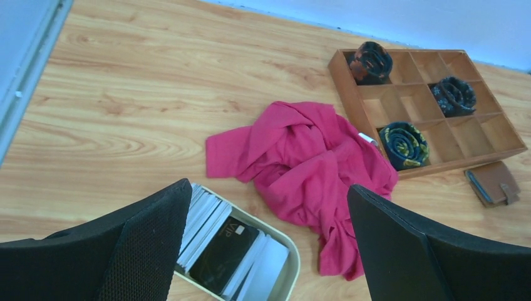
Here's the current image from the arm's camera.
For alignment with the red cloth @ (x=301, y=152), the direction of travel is right.
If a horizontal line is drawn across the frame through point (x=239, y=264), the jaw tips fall above it.
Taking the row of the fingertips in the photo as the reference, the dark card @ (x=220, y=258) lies below it.
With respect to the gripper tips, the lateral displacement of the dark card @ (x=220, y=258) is 0.062 m left.
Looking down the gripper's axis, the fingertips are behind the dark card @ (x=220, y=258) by 0.031 m.
